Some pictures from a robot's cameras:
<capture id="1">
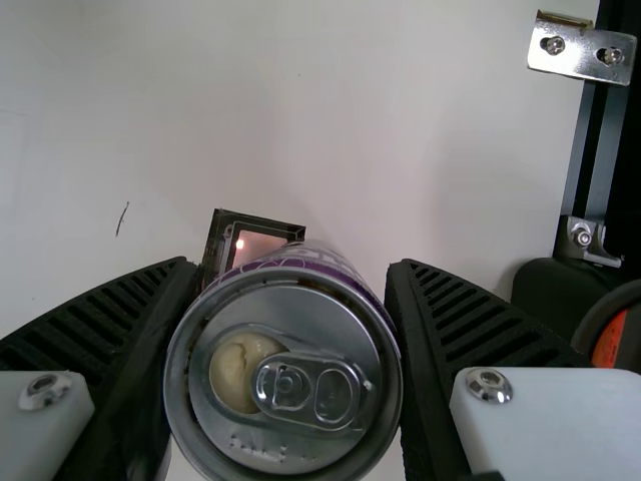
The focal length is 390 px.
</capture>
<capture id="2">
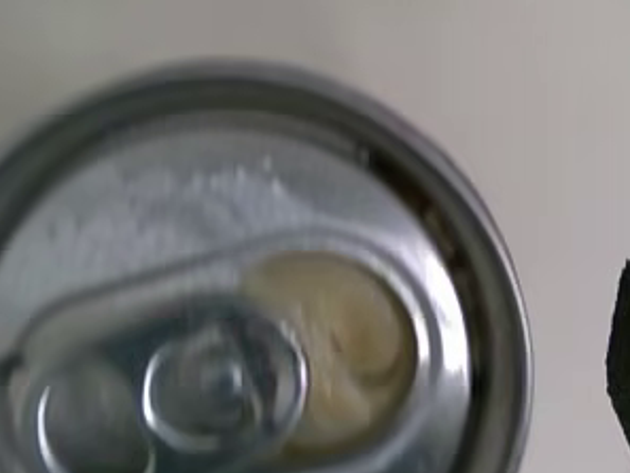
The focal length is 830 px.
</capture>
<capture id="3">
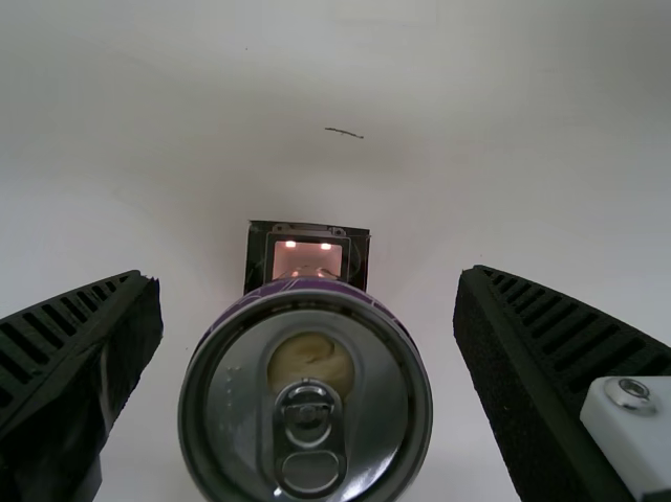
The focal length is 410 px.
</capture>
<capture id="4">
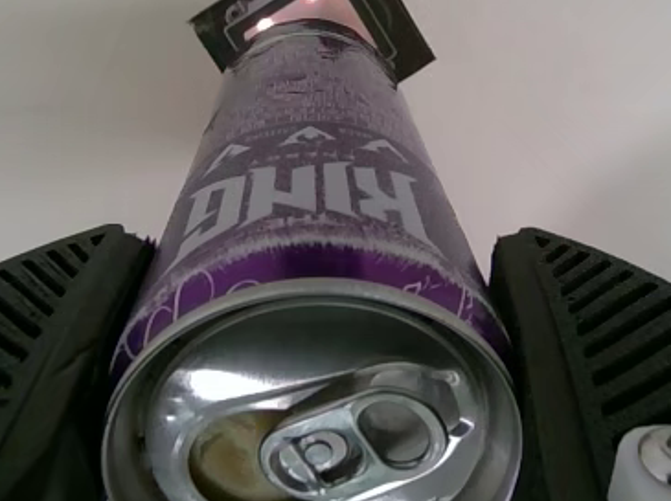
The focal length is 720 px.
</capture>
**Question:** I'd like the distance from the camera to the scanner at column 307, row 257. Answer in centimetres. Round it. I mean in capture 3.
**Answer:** 24 centimetres.

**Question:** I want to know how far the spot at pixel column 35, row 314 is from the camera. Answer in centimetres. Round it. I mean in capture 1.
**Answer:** 25 centimetres.

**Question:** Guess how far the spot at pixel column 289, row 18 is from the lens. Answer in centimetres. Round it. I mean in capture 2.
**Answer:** 22 centimetres.

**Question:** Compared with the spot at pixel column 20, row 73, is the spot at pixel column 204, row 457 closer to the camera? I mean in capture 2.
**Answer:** Yes.

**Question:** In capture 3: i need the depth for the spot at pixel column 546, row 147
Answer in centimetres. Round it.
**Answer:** 25 centimetres.

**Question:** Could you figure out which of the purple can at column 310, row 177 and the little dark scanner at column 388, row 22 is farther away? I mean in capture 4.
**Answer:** The little dark scanner.

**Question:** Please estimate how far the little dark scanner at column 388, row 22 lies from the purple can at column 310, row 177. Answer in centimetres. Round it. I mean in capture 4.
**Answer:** 17 centimetres.

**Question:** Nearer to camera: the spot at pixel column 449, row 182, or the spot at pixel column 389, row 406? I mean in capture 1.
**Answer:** The spot at pixel column 389, row 406.

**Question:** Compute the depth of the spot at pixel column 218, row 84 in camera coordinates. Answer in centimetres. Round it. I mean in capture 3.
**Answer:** 24 centimetres.

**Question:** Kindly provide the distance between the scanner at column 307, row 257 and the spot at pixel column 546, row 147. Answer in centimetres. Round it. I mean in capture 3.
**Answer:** 16 centimetres.

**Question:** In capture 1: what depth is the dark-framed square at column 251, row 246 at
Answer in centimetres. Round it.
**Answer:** 25 centimetres.

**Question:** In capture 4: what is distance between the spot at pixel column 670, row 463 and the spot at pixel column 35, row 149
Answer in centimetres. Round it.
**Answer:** 25 centimetres.

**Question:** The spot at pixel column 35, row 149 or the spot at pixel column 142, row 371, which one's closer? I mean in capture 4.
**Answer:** The spot at pixel column 142, row 371.

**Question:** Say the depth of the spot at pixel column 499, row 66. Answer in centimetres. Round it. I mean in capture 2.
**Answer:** 22 centimetres.

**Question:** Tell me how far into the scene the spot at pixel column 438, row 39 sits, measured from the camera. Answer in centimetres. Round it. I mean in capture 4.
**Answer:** 26 centimetres.

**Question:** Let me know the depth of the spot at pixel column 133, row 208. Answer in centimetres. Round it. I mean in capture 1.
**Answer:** 25 centimetres.

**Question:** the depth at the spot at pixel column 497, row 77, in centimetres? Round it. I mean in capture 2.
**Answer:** 22 centimetres.

